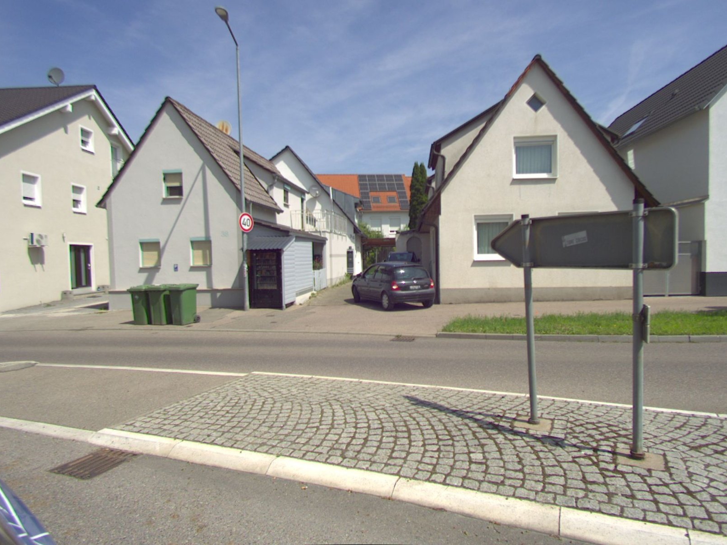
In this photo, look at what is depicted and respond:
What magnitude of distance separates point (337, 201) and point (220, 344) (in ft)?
66.3

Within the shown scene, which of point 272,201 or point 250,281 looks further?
point 272,201

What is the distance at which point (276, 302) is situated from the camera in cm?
1469

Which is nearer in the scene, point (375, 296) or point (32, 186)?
point (375, 296)

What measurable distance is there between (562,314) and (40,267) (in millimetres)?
19541

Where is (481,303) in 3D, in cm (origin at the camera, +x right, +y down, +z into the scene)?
(384, 98, 1476)

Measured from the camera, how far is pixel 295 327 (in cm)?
1138

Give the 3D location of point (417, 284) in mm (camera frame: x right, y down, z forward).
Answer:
(1624, 364, 13627)

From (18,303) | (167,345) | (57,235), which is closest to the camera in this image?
(167,345)

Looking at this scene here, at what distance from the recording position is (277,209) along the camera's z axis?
1860cm

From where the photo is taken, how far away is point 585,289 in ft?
47.6

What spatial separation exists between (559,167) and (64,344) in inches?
569

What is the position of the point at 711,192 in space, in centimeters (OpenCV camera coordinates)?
(1104, -246, 1440)

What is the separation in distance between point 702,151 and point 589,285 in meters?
5.67

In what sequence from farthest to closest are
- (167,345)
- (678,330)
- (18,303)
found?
(18,303), (167,345), (678,330)

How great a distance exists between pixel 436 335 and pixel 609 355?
334 cm

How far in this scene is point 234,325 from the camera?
12.0 m

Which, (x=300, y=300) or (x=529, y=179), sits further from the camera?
(x=300, y=300)

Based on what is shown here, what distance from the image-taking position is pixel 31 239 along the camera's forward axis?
17.6 meters

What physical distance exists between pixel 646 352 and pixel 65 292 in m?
21.5

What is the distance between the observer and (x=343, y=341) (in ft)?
30.4

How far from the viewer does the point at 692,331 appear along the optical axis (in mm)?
8372

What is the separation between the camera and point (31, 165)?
1800 cm
